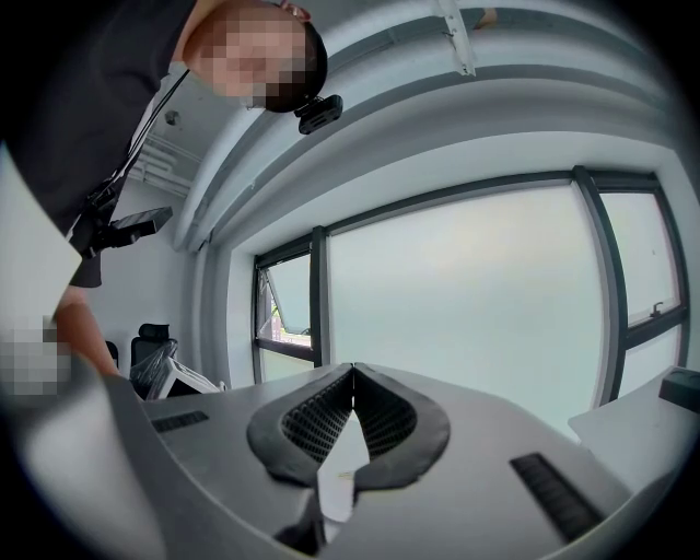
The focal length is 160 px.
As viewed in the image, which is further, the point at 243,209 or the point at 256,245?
the point at 256,245

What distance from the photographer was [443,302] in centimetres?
74.6

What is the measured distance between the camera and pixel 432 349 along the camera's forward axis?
742 millimetres

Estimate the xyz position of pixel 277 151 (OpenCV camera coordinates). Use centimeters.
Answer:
(-37.5, -63.6, 65.9)

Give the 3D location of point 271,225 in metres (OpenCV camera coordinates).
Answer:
(-0.551, -0.365, 1.030)

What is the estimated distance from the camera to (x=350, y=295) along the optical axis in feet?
3.34

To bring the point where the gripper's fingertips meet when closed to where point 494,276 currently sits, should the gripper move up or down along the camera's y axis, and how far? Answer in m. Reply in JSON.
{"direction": "up", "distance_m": 0.069}

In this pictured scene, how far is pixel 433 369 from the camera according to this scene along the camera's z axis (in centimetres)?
72.4

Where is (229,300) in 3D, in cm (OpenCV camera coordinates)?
(-111.9, 18.7, 128.8)

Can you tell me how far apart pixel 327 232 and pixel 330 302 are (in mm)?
488

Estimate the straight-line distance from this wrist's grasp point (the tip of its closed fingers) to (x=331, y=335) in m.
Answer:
0.99

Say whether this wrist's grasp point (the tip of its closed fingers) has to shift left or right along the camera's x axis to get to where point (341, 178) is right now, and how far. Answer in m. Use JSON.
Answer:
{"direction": "left", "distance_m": 0.046}

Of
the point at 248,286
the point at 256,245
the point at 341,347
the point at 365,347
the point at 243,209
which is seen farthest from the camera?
the point at 248,286

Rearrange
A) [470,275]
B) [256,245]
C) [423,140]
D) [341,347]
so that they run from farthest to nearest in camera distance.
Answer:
1. [256,245]
2. [341,347]
3. [470,275]
4. [423,140]

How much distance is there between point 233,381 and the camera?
1.18 m

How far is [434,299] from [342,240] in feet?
2.24

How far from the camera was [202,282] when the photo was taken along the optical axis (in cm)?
152.2

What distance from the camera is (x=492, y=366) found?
0.58 meters

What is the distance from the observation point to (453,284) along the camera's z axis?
2.401 feet

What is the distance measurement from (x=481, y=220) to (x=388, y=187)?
0.50m

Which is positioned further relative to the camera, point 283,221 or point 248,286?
point 248,286

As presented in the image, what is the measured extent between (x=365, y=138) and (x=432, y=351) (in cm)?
111.0

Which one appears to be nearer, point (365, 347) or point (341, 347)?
point (365, 347)

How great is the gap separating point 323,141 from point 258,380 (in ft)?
6.49

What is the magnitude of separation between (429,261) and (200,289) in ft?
7.35

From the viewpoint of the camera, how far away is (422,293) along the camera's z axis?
80.4 centimetres

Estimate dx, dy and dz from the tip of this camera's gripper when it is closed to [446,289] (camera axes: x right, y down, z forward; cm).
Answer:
(46.6, -0.5, 63.9)
